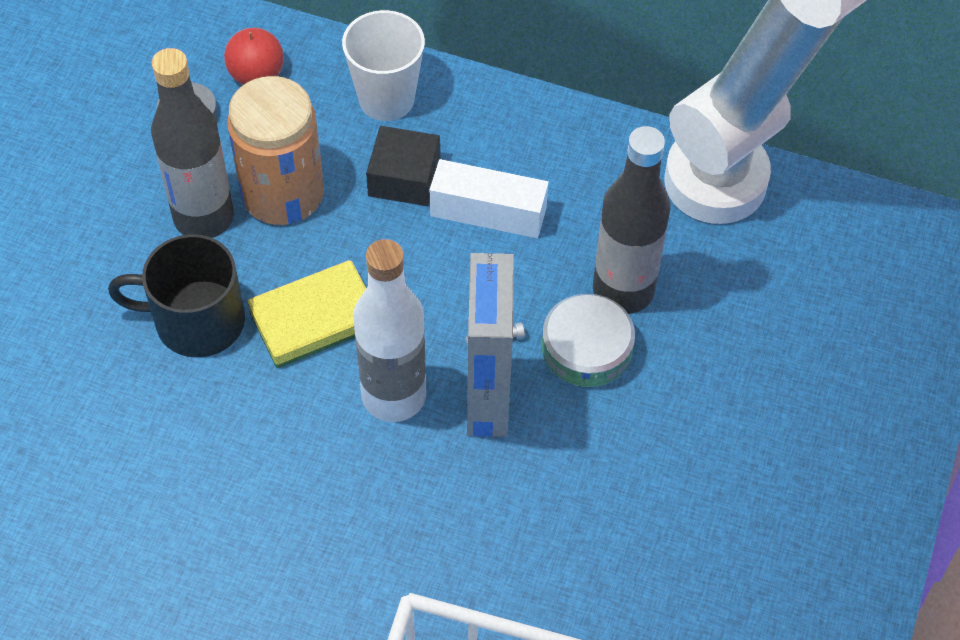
Question: depth from camera for the bottle at pixel (189, 151)
(a) 3.19 metres (b) 1.53 metres
Answer: b

Question: The jar at pixel (276, 150) — depth?
(a) 1.56 metres (b) 1.02 metres (c) 3.64 metres (d) 2.38 metres
Answer: a

Question: camera to the cup at pixel (384, 52) distance pls
(a) 2.90 metres (b) 1.72 metres (c) 4.90 metres
Answer: b

Question: I'd like the distance from the camera to the mug at pixel (189, 286).
(a) 1.62 metres (b) 3.58 metres (c) 5.32 metres (d) 2.40 metres
Answer: a

Question: Depth of the surface at (752, 158) from the viewer?
(a) 1.66 metres (b) 4.29 metres (c) 2.67 metres
Answer: a

Question: Which is the closer of the two, the surface at (713, 604) or the surface at (900, 190)?
(a) the surface at (900, 190) (b) the surface at (713, 604)
Answer: b

Question: What depth does the camera see the surface at (531, 275) at?
(a) 1.63 metres (b) 0.91 metres
Answer: a

Question: Distance, the mug at pixel (189, 286) to the jar at pixel (276, 150)?
(a) 0.07 metres (b) 0.16 metres (c) 0.05 metres (d) 0.11 metres
Answer: b

